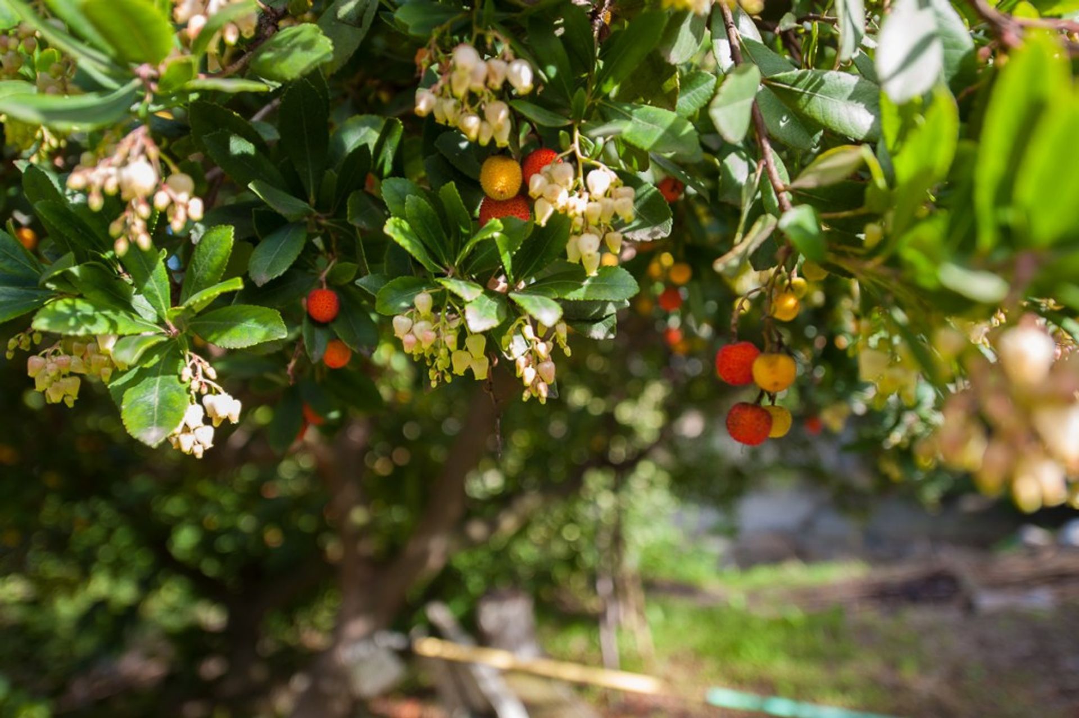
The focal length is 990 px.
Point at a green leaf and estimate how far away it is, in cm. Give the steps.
Location: (1013, 126)
Edge pixels: (979, 245), (1046, 38)
Span in the image = √((1046 − 979)² + (245 − 38)²) = 218 px
True span ≈ 6.9 cm
Depth = focal length × true span ÷ span in the image = 990 × 6.9 ÷ 218 = 31.3 cm
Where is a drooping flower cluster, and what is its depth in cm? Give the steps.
Location: (135, 189)
Edge pixels: (81, 158), (198, 220)
Span in the image = √((198 − 81)² + (220 − 158)²) = 132 px
True span ≈ 5.1 cm
Depth = focal length × true span ÷ span in the image = 990 × 5.1 ÷ 132 = 38.2 cm
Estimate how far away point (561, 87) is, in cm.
46.5
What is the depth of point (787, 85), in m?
0.470
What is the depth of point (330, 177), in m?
0.503
